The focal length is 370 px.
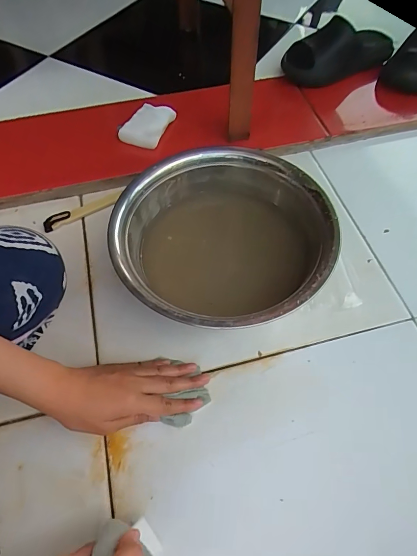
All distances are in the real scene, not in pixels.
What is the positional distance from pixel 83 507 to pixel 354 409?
0.996 ft

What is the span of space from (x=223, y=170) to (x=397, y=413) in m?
0.377

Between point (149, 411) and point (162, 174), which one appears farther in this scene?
point (162, 174)

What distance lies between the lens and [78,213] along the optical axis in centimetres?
57.5

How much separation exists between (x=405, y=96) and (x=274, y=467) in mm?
756

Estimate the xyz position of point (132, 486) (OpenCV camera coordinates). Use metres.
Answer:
(-0.078, 0.214, 0.380)

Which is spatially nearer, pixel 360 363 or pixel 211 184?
pixel 360 363

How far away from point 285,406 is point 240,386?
0.183 ft

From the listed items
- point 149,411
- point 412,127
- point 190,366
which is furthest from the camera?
point 412,127

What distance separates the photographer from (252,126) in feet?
2.364

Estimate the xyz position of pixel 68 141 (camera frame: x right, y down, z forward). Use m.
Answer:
(-0.273, -0.266, 0.722)

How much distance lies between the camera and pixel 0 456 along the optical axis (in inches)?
15.66

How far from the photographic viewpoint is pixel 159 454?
1.306 ft

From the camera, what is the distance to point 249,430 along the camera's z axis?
0.409m

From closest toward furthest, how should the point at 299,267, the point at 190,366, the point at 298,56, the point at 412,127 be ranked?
1. the point at 190,366
2. the point at 299,267
3. the point at 412,127
4. the point at 298,56

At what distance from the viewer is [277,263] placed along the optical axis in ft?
1.707

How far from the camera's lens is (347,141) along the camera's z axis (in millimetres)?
659

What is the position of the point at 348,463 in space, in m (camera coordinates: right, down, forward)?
(0.147, 0.195, 0.388)

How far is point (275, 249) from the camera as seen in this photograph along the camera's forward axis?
51.8cm

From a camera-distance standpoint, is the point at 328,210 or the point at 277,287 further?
the point at 277,287

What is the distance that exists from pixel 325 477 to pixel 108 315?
0.319m

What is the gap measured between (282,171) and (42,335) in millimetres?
377

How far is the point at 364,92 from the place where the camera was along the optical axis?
799 mm
